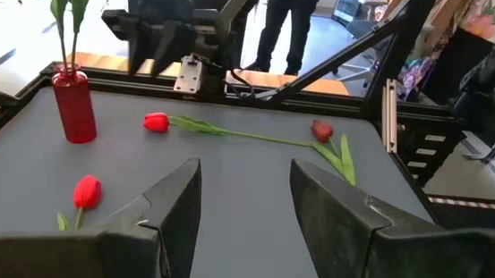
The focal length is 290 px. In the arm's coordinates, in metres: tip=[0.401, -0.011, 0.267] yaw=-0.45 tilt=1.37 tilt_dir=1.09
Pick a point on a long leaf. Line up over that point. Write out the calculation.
Long leaf: at (348, 172)
Where the gripper would land: below the image
Gap right in the image ≈ 0.239 m
Gap up in the image ≈ 0.293 m
Image right, in the arm's axes = (cos(yaw), sin(yaw)) = (cos(-0.45), sin(-0.45)) = (0.900, -0.435)
Image up, in the arm's axes = (-sin(yaw), cos(yaw)) = (0.435, 0.900)
Move = gap right × image right + gap up × image up = 0.239 × (0.900, -0.435) + 0.293 × (0.435, 0.900) = (0.343, 0.160) m
Target = tip + move = (0.401, -0.011) + (0.343, 0.160) = (0.744, 0.149) m
Length of the move = √(0.343² + 0.160²) = 0.378 m
Lined up before the move (within 0.02 m)? 0.378 ≥ 0.02, so no
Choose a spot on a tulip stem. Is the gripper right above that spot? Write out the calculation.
Tulip stem: at (80, 210)
Where the gripper would land: below the image
Gap right in the image ≈ -0.168 m
Gap up in the image ≈ 0.179 m
Image right, in the arm's axes = (cos(yaw), sin(yaw)) = (cos(-0.45), sin(-0.45)) = (0.900, -0.435)
Image up, in the arm's axes = (-sin(yaw), cos(yaw)) = (0.435, 0.900)
Move = gap right × image right + gap up × image up = -0.168 × (0.900, -0.435) + 0.179 × (0.435, 0.900) = (-0.073, 0.234) m
Target = tip + move = (0.401, -0.011) + (-0.073, 0.234) = (0.328, 0.223) m
Length of the move = √((-0.073)² + 0.234²) = 0.245 m
Lined up (within 0.02 m)? 0.245 ≥ 0.02, so no
